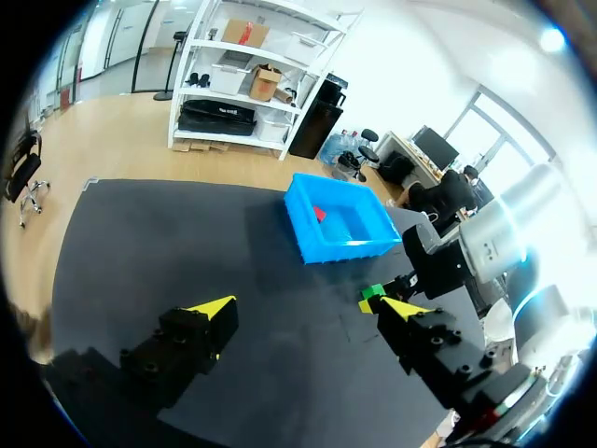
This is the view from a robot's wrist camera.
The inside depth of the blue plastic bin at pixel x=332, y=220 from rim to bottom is 6.8cm.
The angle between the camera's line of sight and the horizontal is 43 deg.
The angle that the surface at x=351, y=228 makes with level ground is 1 deg.
